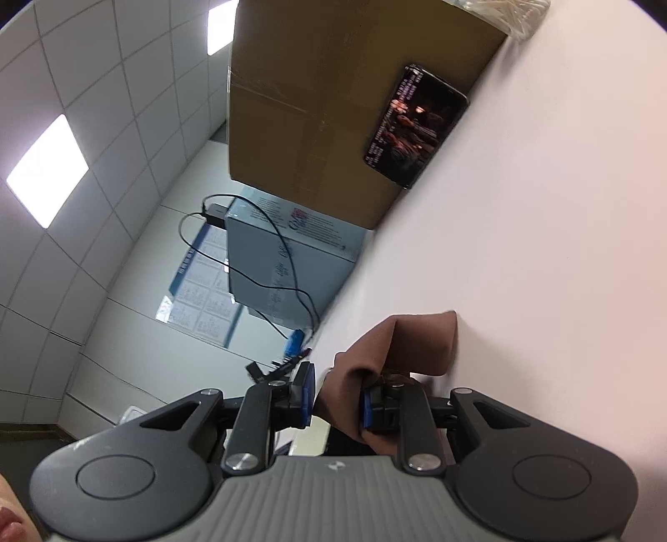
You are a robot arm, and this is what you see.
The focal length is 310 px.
Out of the surface at (113, 302) and the surface at (123, 75), closest to the camera is the surface at (123, 75).
The distance separating the surface at (539, 482) and the surface at (431, 482) is roughly 2.3 centimetres.
The vector from the surface at (397, 222) to the surface at (123, 75) has a length of 261.7 centimetres.
Between the surface at (241, 120) and the surface at (539, 482), the greater distance from the camera belongs to the surface at (241, 120).
The Euclidean distance from the surface at (241, 120) to the surface at (488, 307) measures 43.8 centimetres.
From the camera's viewpoint, the closer of the surface at (488, 307) and the surface at (397, 222) is the surface at (488, 307).
